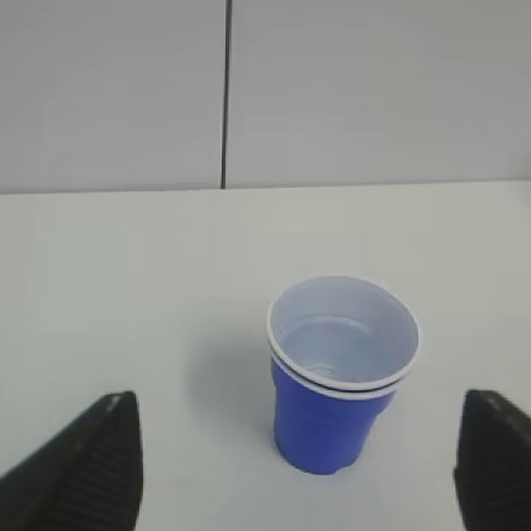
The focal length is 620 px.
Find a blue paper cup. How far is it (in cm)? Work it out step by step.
Location: (342, 336)
Edge pixels: (339, 276), (351, 462)
Size in pixels = sqrt((351 - 339)^2 + (462 - 276)^2) = 186 px
Real size: about 9.7 cm
Distance = focal length * real size / size in pixels = 620 * 9.7 / 186 = 32.3 cm
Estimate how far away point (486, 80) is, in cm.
50.8
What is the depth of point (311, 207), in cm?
51.3
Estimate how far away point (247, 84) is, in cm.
46.5
